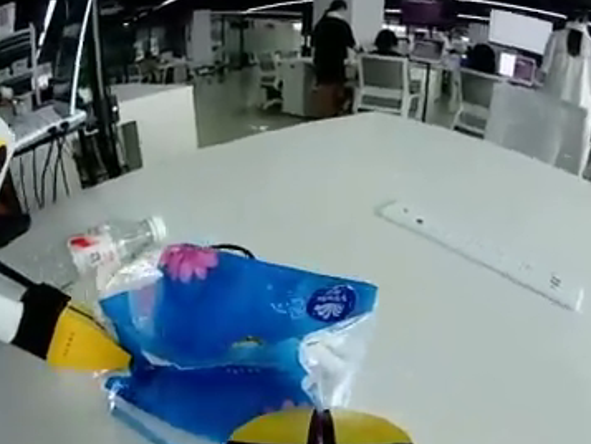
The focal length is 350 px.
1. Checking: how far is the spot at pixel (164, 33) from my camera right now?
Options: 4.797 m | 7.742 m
4.797 m
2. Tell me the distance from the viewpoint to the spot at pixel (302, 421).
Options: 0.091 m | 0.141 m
0.091 m
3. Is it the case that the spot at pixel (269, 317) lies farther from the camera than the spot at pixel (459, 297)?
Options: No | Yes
No
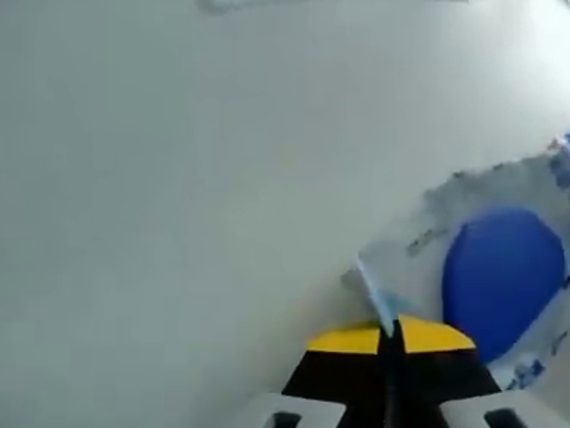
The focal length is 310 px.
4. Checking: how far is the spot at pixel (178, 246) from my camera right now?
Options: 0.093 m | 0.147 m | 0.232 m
0.147 m
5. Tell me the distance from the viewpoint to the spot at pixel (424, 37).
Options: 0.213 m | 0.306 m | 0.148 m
0.213 m
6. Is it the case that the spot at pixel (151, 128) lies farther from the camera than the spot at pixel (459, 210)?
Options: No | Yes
Yes
